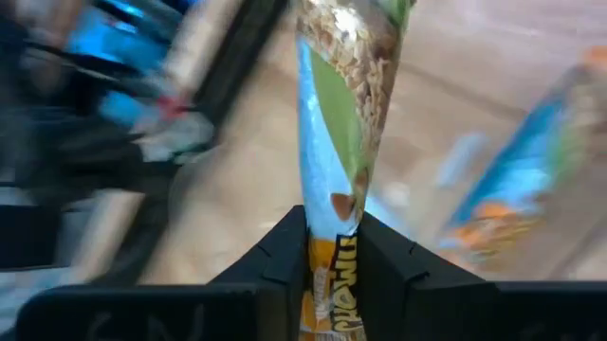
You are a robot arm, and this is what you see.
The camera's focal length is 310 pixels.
camera range to point <298, 187>	28.5 centimeters.
point <244, 151> z-depth	33.9 centimeters.
point <464, 85> observed depth	21.1 centimeters.
point <517, 118> depth	18.8 centimeters.
